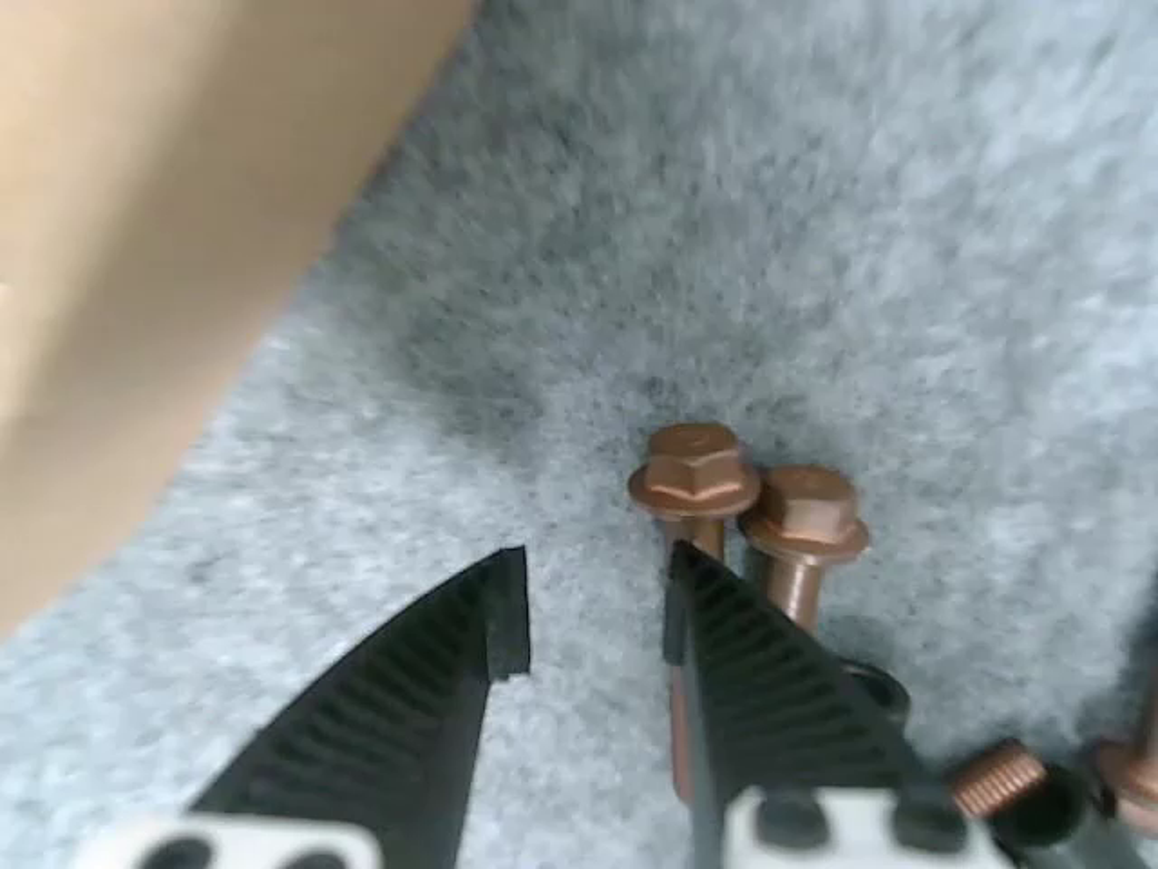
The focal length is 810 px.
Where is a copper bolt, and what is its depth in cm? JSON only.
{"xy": [996, 779], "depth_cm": 14.9}
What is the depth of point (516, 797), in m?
0.16
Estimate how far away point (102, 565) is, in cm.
15.1
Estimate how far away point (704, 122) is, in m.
0.12
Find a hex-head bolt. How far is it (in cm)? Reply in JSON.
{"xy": [802, 524], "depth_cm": 12.6}
